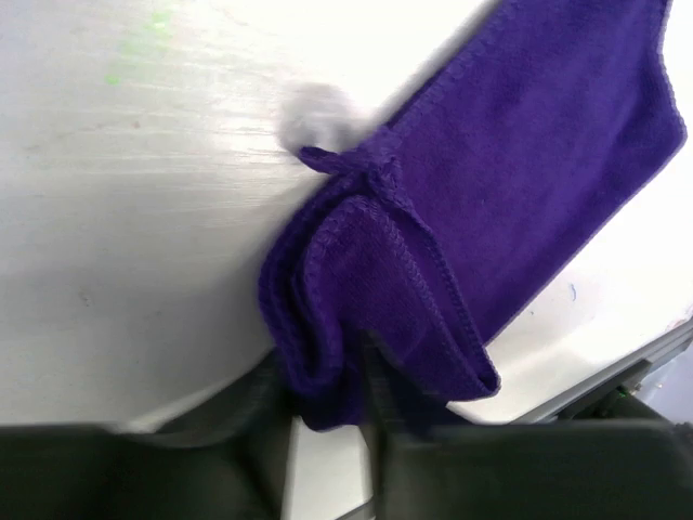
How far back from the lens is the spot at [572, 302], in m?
0.290 m
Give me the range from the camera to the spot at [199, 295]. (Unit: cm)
11.9 cm
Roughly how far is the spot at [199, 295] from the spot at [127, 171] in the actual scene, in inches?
1.6 in
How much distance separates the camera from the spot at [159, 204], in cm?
10.0 cm
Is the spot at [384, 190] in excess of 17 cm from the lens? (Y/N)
N
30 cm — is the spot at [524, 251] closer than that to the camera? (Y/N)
Y
